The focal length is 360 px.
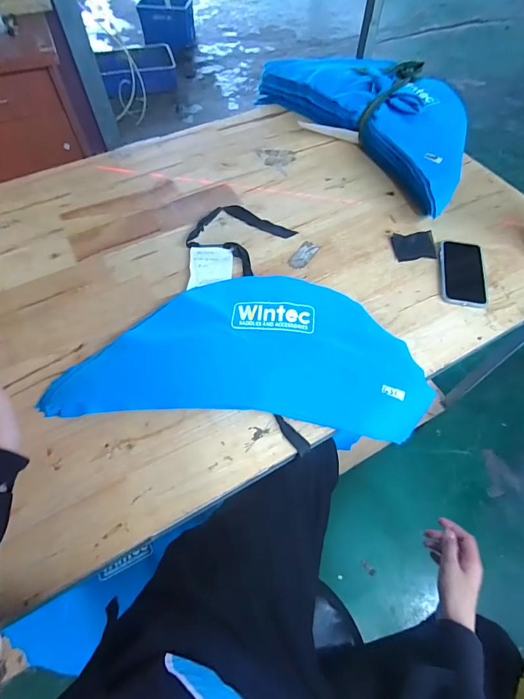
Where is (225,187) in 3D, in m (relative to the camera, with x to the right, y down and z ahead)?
(-0.077, -0.342, 0.759)

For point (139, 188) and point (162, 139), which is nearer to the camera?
point (139, 188)

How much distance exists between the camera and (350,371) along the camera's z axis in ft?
1.711

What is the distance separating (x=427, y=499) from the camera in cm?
120.4

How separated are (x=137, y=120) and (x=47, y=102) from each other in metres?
1.069

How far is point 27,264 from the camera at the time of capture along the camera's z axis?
65.3 cm

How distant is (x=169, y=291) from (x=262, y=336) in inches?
7.62

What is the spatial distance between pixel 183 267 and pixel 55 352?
0.254 meters

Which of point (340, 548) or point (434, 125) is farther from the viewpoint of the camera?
point (340, 548)

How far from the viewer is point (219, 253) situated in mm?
652

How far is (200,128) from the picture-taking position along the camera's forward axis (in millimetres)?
875

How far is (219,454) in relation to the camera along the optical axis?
1.592 feet

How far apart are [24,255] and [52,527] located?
49.0 centimetres

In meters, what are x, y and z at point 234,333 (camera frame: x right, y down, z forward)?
(-0.041, -0.025, 0.544)

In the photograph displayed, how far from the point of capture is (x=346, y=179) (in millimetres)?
777

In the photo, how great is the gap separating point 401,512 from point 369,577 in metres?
0.223

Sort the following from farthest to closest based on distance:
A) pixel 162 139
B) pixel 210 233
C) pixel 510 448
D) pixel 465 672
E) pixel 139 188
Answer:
pixel 510 448, pixel 162 139, pixel 139 188, pixel 210 233, pixel 465 672

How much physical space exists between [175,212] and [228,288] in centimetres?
24.6

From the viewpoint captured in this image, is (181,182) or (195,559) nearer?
(195,559)

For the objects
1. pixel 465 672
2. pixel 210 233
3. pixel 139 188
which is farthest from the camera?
pixel 139 188

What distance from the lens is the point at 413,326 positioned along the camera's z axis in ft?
1.942

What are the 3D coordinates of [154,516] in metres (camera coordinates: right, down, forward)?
(-0.134, 0.208, 0.448)

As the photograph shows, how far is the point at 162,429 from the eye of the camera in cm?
50.8
